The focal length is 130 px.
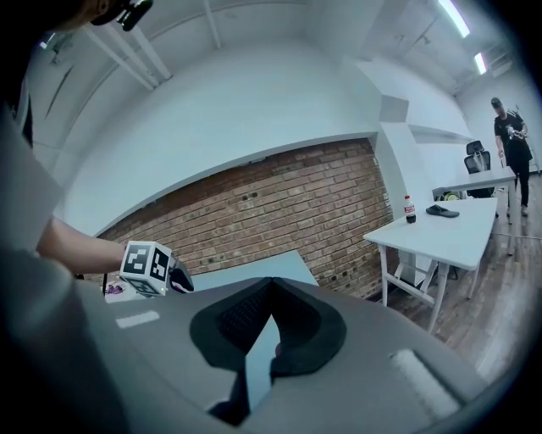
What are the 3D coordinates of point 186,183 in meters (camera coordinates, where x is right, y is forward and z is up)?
(-0.585, 0.767, 0.223)

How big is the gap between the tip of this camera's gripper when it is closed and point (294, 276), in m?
0.429

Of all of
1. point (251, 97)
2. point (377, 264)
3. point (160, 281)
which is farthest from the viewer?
point (377, 264)

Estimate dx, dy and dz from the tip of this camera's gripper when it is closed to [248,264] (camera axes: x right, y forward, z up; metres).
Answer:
(-0.148, 0.686, -0.262)

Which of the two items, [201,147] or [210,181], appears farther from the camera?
[210,181]

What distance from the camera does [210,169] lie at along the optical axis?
727mm

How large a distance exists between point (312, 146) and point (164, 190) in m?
1.087

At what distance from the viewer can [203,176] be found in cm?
77.5

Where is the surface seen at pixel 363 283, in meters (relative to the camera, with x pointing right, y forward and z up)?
(0.727, 0.825, -0.537)

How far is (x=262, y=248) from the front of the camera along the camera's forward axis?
2.728 feet

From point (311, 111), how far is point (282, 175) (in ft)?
1.609

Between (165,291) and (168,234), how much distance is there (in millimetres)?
880

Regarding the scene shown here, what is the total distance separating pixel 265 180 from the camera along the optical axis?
2.734ft

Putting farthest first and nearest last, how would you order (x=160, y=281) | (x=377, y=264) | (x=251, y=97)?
(x=377, y=264)
(x=251, y=97)
(x=160, y=281)

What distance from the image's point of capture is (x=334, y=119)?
70.5 centimetres

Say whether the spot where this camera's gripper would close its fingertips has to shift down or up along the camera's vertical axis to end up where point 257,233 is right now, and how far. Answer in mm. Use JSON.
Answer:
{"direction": "down", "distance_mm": 61}

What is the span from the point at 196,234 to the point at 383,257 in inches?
45.68

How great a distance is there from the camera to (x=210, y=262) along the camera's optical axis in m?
0.834

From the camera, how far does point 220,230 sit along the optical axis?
32.85 inches

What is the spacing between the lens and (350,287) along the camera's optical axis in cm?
82.6

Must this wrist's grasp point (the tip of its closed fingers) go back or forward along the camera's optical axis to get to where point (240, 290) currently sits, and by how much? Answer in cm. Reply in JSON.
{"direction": "back", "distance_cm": 2.8}

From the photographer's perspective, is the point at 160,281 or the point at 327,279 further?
the point at 327,279

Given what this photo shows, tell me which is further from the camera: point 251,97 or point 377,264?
point 377,264

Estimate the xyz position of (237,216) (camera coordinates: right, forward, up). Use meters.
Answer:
(-0.232, 0.834, -0.003)

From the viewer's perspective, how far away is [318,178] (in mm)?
830

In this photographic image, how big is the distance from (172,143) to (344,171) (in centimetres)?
125.5

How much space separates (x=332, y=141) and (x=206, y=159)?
85.3 centimetres
